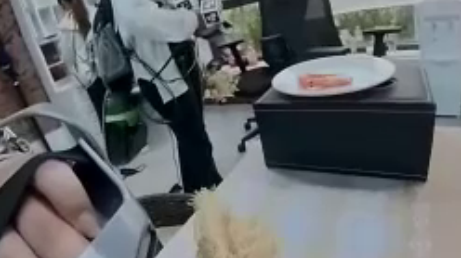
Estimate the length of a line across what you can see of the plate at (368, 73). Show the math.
True size ≈ 14.7 cm
Opposite edges: (272, 83), (392, 69)
Size in the image = √((392 − 272)² + (83 − 69)²) = 121 px
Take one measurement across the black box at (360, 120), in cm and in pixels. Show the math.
True size ≈ 19.6 cm
Opposite edges: (257, 120), (434, 120)
Size in the image = 434 − 257 = 177 px
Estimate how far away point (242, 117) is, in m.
2.648
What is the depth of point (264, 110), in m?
0.334
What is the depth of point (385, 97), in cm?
26.9
